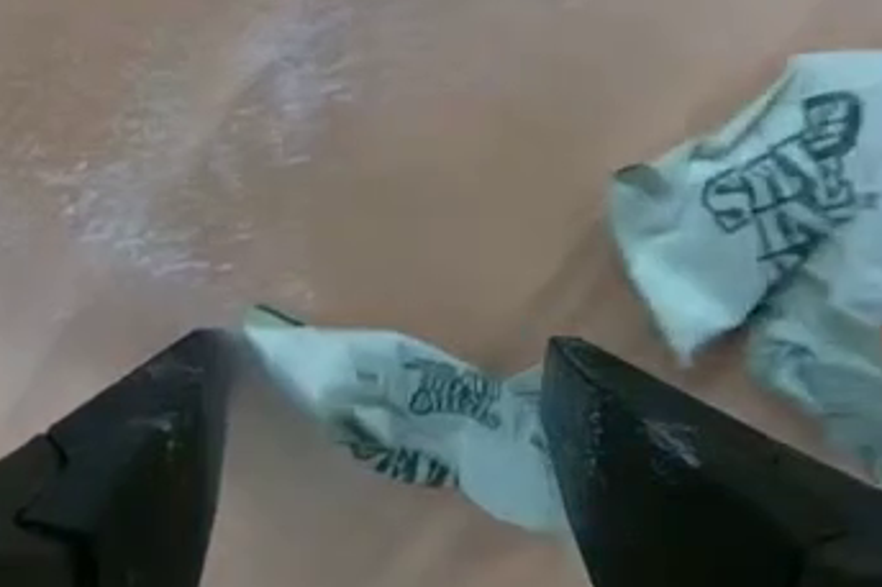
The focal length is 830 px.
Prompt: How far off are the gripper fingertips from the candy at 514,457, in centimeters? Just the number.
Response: 1.7

